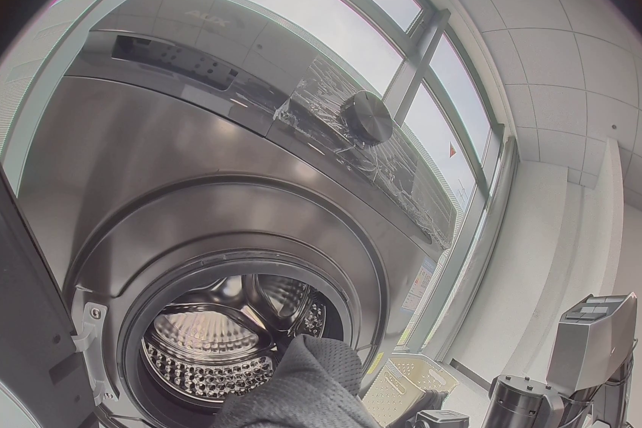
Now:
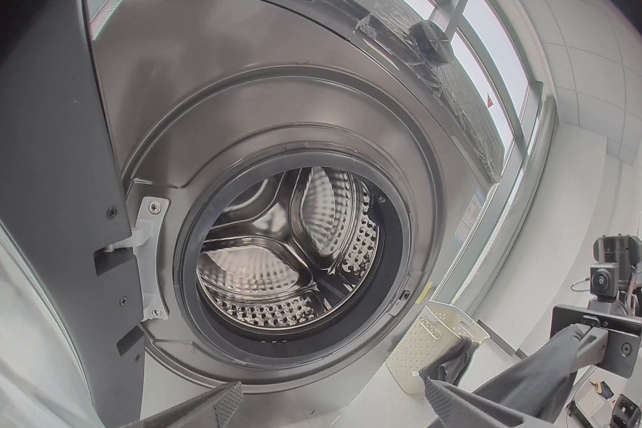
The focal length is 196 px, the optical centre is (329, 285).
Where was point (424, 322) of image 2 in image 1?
[388, 377]
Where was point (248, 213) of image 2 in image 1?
[204, 280]
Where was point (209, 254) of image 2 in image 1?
[166, 316]
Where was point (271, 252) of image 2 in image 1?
[228, 317]
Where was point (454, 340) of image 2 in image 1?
[419, 394]
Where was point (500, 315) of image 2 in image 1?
[473, 352]
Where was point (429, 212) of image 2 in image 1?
[370, 292]
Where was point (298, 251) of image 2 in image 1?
[255, 315]
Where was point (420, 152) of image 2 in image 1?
[354, 240]
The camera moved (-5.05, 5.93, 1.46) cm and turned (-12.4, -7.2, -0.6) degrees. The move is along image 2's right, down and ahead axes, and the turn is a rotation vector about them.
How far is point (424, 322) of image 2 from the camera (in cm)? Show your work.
Same point in image 1: (388, 377)
Lens distortion: too large to triangulate
Estimated depth ≈ 71.5 cm
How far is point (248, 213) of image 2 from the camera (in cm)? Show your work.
Same point in image 1: (204, 280)
Lens distortion: too large to triangulate
Estimated depth ≈ 41.4 cm
